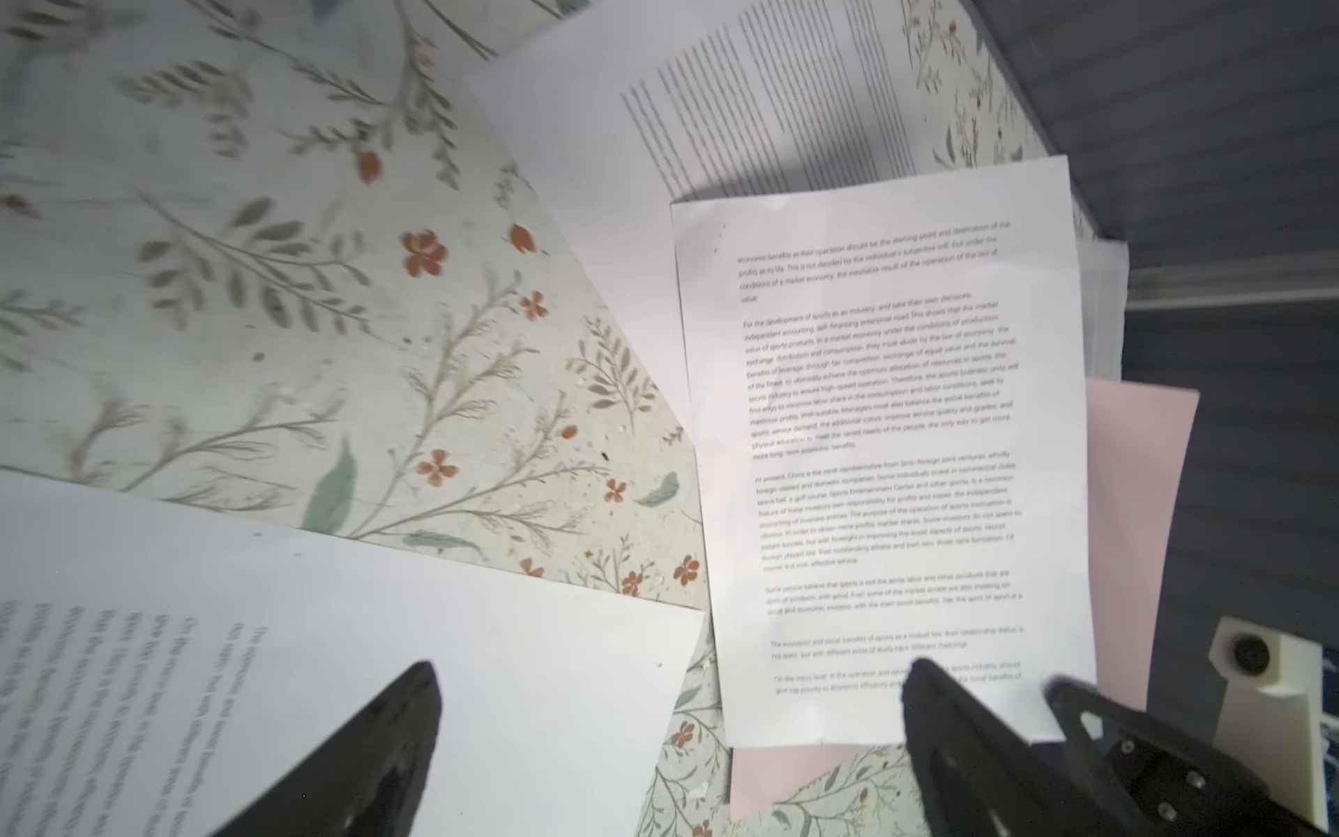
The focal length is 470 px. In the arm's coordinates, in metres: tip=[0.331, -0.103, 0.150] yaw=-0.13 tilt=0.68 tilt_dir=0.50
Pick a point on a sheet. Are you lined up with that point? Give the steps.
Sheet: at (202, 637)
Going straight down, the gripper lands at: (494, 519)
Offset right in the image ≈ -0.095 m
Offset up in the image ≈ -0.022 m
Image right, in the arm's axes = (cos(yaw), sin(yaw)) = (cos(-0.13), sin(-0.13)) = (0.992, -0.130)
Image up, in the arm's axes = (-sin(yaw), cos(yaw)) = (0.130, 0.992)
Move = offset right * image right + offset up * image up = -0.095 * (0.992, -0.130) + (-0.022) * (0.130, 0.992) = (-0.097, -0.009) m
Target = tip + move = (0.331, -0.103) + (-0.097, -0.009) = (0.234, -0.112) m
Distance to move = sqrt((-0.097)^2 + (-0.009)^2) = 0.097 m
Lined up (within 0.02 m)? 0.097 >= 0.02, so no
